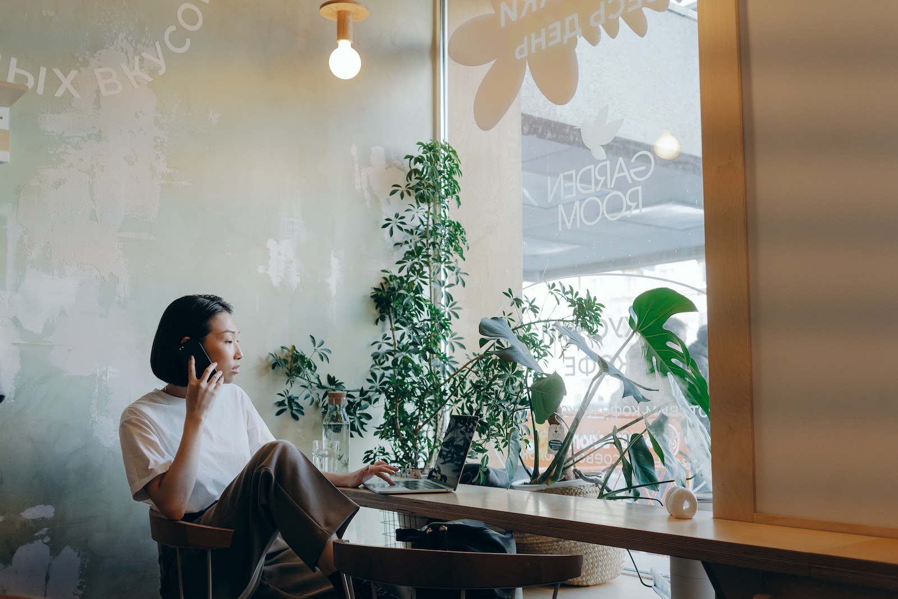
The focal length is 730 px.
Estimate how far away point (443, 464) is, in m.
2.420
